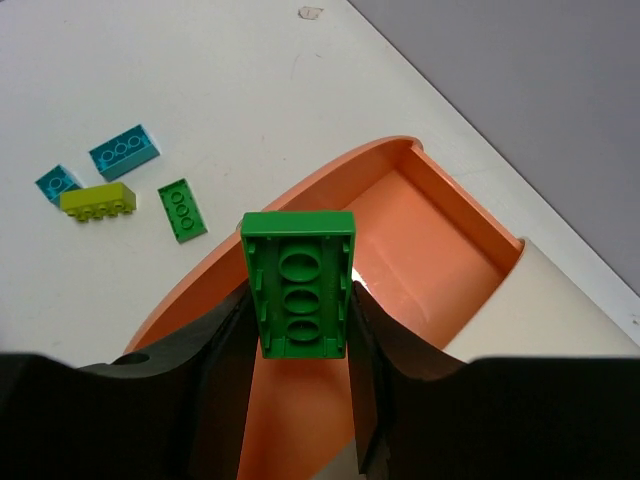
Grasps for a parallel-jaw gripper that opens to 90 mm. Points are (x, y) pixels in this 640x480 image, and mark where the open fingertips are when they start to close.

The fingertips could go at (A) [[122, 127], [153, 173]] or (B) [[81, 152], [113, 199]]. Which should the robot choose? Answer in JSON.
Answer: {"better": "A", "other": "blocked"}

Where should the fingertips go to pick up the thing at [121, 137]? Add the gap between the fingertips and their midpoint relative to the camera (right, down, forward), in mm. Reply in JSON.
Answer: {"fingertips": [[108, 137], [141, 177]], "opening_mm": 69, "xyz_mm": [-220, -99, 436]}

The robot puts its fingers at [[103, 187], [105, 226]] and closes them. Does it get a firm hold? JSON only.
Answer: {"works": true}

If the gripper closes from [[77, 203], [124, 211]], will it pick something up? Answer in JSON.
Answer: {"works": false, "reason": "too_narrow"}

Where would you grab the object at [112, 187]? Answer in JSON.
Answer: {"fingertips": [[105, 236], [106, 177]]}

